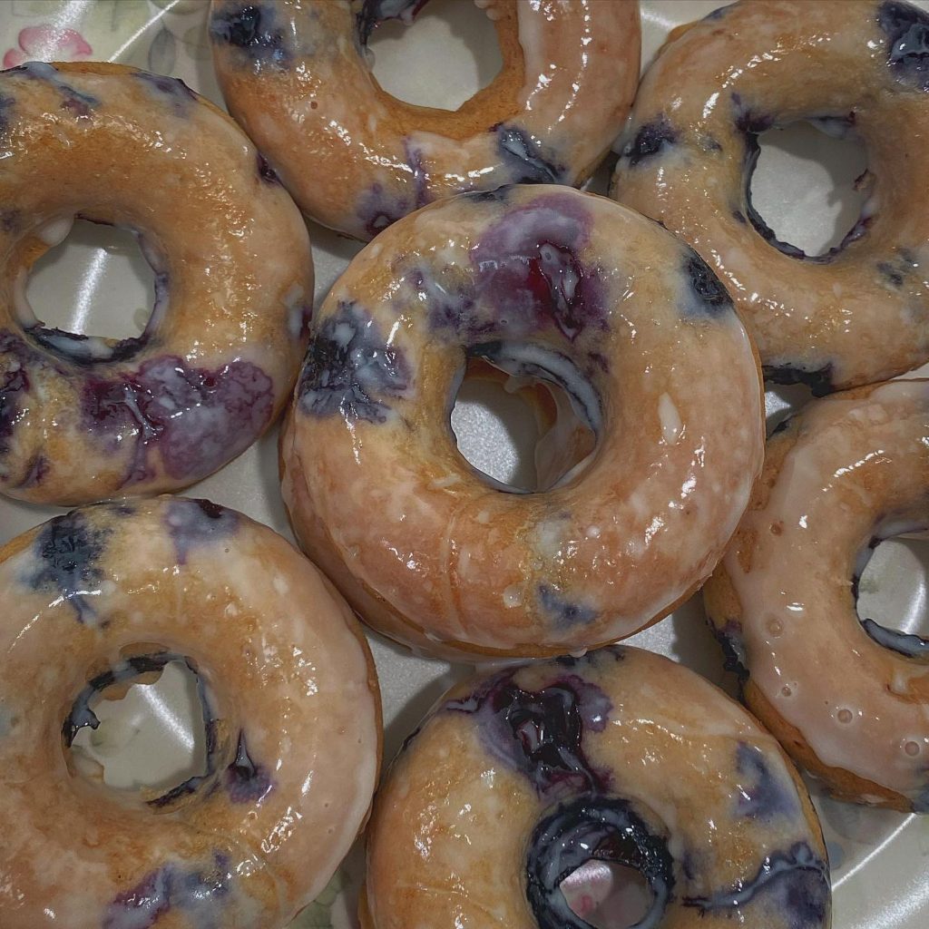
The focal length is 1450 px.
- Width across the donut located at (556, 337), please. Use millimetres. Return JSON.
- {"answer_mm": 79}
- Before I go further, how long is the blueberry located at (650, 141)? Use millimetres. Return JSON.
- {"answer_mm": 11}
- What is the Euclidean distance between the donut located at (556, 337) and the blueberry located at (650, 141)? Use millimetres. Return JSON.
- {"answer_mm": 54}
